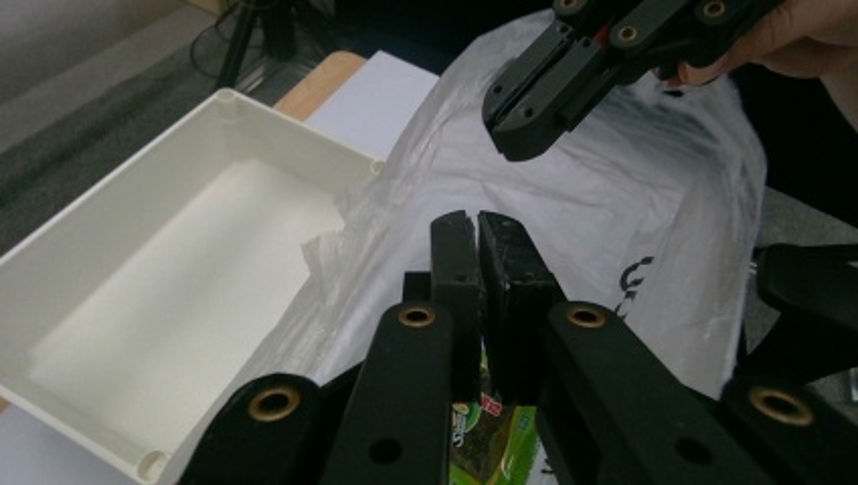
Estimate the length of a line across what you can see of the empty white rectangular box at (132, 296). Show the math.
Real size ≈ 30.0 cm
Edge pixels: (40, 419), (273, 111)
Apparent size = sqrt((273 - 40)^2 + (419 - 111)^2) = 386 px
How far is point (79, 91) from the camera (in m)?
1.462
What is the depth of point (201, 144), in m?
0.431
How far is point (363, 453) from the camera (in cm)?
4.9
